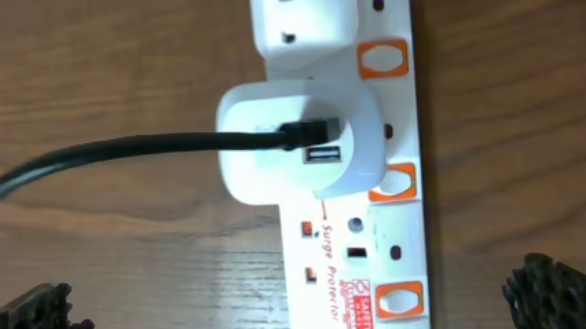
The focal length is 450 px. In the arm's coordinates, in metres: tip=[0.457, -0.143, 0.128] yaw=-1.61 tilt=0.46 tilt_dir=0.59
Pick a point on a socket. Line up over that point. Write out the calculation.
Socket: pixel (354, 174)
Going straight down, the gripper lands at: (343, 207)
Gap right in the image ≈ 0.008 m
Gap up in the image ≈ 0.019 m
Image right, in the arm's axes = (cos(yaw), sin(yaw)) = (cos(-1.61), sin(-1.61)) = (-0.039, -0.999)
Image up, in the arm's axes = (-sin(yaw), cos(yaw)) = (0.999, -0.039)
Move = gap right × image right + gap up × image up = 0.008 × (-0.039, -0.999) + 0.019 × (0.999, -0.039) = (0.019, -0.009) m
Target = tip + move = (0.457, -0.143) + (0.019, -0.009) = (0.476, -0.152) m
Length of the move = √(0.019² + (-0.009)²) = 0.021 m
Lined up before moving (within 0.02 m)? 0.021 ≥ 0.02, so no
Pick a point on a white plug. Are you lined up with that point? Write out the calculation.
White plug: pixel (306, 0)
Going straight down, the gripper lands at: (343, 207)
Gap right in the image ≈ -0.017 m
Gap up in the image ≈ 0.090 m
Image right, in the arm's axes = (cos(yaw), sin(yaw)) = (cos(-1.61), sin(-1.61)) = (-0.039, -0.999)
Image up, in the arm's axes = (-sin(yaw), cos(yaw)) = (0.999, -0.039)
Move = gap right × image right + gap up × image up = -0.017 × (-0.039, -0.999) + 0.090 × (0.999, -0.039) = (0.091, 0.013) m
Target = tip + move = (0.457, -0.143) + (0.091, 0.013) = (0.548, -0.130) m
Length of the move = √(0.091² + 0.013²) = 0.092 m
Lined up (within 0.02 m)? 0.092 ≥ 0.02, so no
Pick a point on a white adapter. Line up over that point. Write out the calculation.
White adapter: pixel (267, 176)
Going straight down, the gripper lands at: (343, 207)
Gap right in the image ≈ -0.026 m
Gap up in the image ≈ 0.017 m
Image right, in the arm's axes = (cos(yaw), sin(yaw)) = (cos(-1.61), sin(-1.61)) = (-0.039, -0.999)
Image up, in the arm's axes = (-sin(yaw), cos(yaw)) = (0.999, -0.039)
Move = gap right × image right + gap up × image up = -0.026 × (-0.039, -0.999) + 0.017 × (0.999, -0.039) = (0.018, 0.025) m
Target = tip + move = (0.457, -0.143) + (0.018, 0.025) = (0.475, -0.118) m
Length of the move = √(0.018² + 0.025²) = 0.031 m
Lined up before moving (within 0.02 m)? 0.031 ≥ 0.02, so no
